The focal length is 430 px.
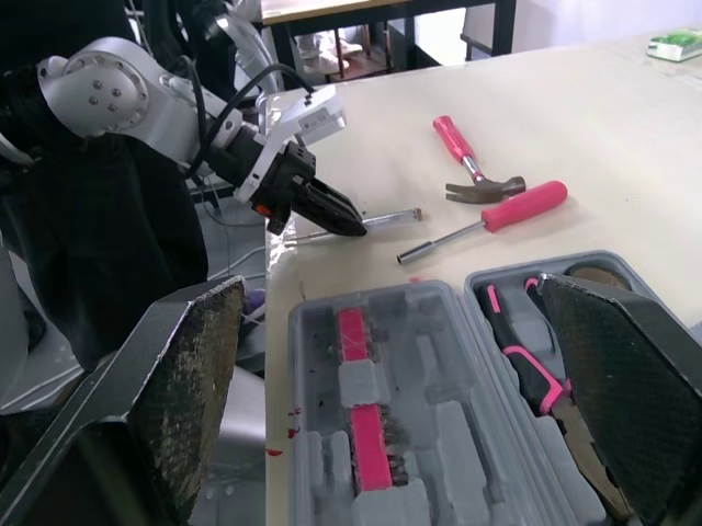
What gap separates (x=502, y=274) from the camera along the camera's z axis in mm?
305

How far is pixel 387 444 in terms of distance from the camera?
0.769 feet

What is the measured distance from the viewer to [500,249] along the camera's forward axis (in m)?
0.36

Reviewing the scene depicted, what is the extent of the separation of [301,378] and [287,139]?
0.19 meters

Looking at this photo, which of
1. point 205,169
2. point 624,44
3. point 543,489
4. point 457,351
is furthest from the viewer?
point 624,44

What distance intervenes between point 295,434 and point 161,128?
0.25 meters

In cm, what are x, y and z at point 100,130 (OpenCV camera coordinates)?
(-19.2, -10.5, 32.4)

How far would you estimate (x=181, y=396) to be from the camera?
0.07 m

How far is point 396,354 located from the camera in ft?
0.93

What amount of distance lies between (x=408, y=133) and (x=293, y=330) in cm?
33.4

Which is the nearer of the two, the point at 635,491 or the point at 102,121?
the point at 635,491

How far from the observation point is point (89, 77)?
29.4cm

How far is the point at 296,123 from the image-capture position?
332mm

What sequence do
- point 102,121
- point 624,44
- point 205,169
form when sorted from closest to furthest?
point 102,121 < point 205,169 < point 624,44

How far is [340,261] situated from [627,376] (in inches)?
12.19

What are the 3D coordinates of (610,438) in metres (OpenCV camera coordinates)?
(0.047, 0.031, 0.076)

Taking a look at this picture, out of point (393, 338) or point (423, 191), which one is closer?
point (393, 338)

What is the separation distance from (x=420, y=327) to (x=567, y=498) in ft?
0.42

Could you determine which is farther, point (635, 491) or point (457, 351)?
point (457, 351)

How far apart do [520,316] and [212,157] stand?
263 mm

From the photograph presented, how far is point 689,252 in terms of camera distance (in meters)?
0.33

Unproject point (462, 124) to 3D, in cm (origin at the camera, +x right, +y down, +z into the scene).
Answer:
(13.9, -17.9, 53.3)

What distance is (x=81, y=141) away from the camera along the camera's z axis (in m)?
0.34
